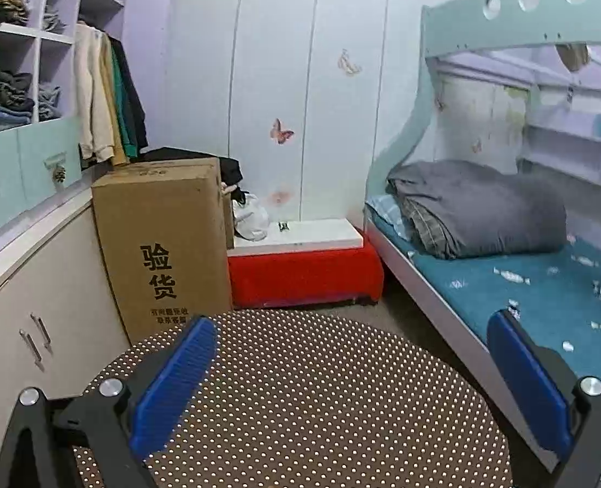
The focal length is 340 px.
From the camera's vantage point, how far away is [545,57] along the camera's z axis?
1519 mm

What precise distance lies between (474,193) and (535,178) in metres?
0.48

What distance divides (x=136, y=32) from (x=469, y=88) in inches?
76.72

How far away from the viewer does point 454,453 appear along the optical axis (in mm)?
315

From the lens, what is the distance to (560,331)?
2.803 feet

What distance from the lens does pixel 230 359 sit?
492 mm

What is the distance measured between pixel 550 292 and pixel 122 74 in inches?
81.02

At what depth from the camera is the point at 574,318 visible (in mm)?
900

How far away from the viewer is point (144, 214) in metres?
1.06

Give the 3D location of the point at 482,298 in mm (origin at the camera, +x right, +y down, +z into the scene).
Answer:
(661, 212, 1095)

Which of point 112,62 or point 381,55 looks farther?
point 381,55

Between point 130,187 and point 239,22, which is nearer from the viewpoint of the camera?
point 130,187

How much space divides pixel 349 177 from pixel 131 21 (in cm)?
150.4

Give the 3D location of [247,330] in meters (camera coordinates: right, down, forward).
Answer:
(-0.093, 0.148, 0.557)

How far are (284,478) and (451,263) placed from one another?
123.9cm

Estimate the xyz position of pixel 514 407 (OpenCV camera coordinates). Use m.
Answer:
(0.583, 0.484, 0.730)

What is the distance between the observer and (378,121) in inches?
69.10

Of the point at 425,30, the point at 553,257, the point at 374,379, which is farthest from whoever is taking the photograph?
the point at 425,30

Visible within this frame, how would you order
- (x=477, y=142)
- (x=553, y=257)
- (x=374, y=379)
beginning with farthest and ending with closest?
(x=477, y=142) > (x=553, y=257) > (x=374, y=379)

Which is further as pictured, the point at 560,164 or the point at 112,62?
the point at 560,164

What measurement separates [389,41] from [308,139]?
73.0 centimetres

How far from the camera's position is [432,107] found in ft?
5.69

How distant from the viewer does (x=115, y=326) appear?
1175 millimetres
